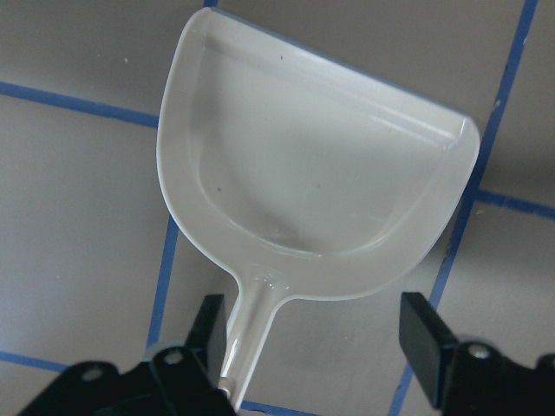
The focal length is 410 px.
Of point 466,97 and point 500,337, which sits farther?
point 500,337

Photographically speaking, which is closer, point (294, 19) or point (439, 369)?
point (439, 369)

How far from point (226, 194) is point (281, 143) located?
0.062 m

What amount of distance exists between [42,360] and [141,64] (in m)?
0.281

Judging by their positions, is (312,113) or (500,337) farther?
(500,337)

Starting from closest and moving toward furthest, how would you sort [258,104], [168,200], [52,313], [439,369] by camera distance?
[439,369] → [168,200] → [258,104] → [52,313]

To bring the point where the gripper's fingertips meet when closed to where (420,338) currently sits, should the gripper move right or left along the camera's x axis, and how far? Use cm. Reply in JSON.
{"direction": "right", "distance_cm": 3.2}

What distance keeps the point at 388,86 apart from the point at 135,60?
0.652 ft

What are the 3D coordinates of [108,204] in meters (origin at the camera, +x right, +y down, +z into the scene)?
(-0.147, -0.002, 0.340)

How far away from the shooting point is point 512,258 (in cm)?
35.4

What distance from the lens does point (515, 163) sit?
335 mm

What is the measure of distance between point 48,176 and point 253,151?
0.562 feet

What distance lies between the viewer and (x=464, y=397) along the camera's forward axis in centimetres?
7.9

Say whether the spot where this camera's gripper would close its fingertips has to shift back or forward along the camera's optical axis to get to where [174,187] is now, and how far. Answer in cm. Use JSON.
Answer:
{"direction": "forward", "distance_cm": 14.9}

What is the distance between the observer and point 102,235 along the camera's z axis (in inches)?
13.60

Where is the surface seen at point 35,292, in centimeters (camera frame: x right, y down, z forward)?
(-22.0, 7.5, 35.6)

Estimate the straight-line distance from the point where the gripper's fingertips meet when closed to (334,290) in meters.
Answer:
0.140

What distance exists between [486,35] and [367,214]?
16.7 cm

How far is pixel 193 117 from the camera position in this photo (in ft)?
1.043

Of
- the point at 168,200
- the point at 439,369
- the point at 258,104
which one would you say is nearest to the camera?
the point at 439,369

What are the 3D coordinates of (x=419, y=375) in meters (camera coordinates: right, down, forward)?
(0.044, 0.055, 0.131)

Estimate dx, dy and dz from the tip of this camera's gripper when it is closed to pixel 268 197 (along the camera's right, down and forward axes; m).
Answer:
(-0.025, -0.047, 0.179)

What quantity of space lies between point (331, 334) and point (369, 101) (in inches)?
8.09

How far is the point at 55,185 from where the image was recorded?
0.336 metres

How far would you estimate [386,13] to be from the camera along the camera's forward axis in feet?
1.014

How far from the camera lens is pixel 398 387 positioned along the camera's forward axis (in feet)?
1.248

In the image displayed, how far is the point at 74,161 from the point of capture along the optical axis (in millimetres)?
332
